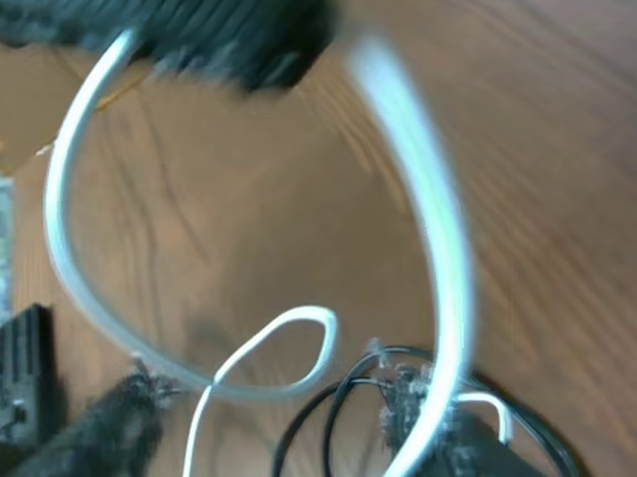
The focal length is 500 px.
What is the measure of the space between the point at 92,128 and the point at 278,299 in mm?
502

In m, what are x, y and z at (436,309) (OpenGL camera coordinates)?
(0.087, -0.053, -0.388)

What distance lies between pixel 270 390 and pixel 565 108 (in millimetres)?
343

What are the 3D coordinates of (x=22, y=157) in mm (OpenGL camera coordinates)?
(-493, 136, -775)

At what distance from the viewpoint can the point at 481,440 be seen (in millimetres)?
72

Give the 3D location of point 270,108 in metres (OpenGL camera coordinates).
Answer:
(-0.059, 0.159, -0.605)

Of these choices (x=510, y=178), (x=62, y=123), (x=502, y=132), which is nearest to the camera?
(x=510, y=178)

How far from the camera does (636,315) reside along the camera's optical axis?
1.117 ft

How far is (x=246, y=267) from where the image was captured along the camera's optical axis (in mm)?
479

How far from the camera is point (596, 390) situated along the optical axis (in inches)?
12.74

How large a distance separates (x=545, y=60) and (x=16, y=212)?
28.08 inches

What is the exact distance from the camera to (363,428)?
35.7 cm

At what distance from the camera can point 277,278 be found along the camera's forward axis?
1.504 ft

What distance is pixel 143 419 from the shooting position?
0.09m

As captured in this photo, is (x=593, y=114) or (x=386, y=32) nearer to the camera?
(x=593, y=114)

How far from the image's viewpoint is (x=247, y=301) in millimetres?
455

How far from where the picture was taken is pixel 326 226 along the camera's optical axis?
18.55 inches

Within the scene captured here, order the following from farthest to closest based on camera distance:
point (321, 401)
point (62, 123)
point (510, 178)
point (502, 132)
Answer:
point (62, 123), point (502, 132), point (510, 178), point (321, 401)

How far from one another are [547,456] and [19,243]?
664 mm

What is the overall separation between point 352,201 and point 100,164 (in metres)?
0.41

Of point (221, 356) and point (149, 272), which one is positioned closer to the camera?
point (221, 356)

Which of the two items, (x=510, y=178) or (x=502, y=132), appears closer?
(x=510, y=178)

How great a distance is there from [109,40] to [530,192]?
403mm
